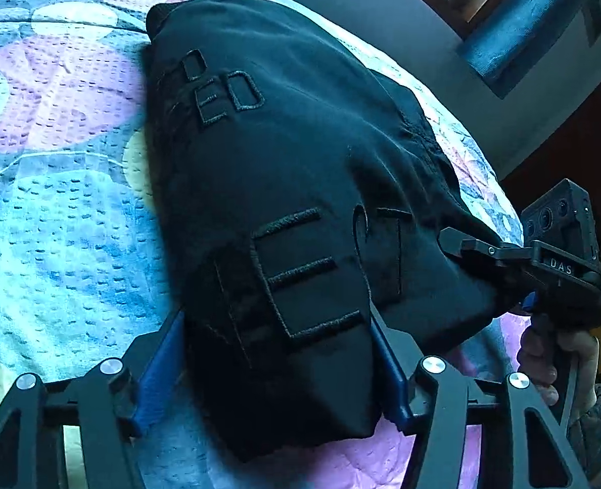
<question>Given point <163, 197> and point <376, 335>, return the one farther from the camera.
A: point <163, 197>
B: point <376, 335></question>
<answer>A: point <163, 197></answer>
<question>Guess how far the bedspread at <20, 213> is from the lens.
A: 4 inches
B: 2 inches
C: 3 inches</question>
<answer>A: 4 inches</answer>
<question>Note to self: check how much farther point <454, 220> is from the camera than point <211, 370>.
A: 8 inches
B: 4 inches
C: 16 inches</question>
<answer>B: 4 inches</answer>
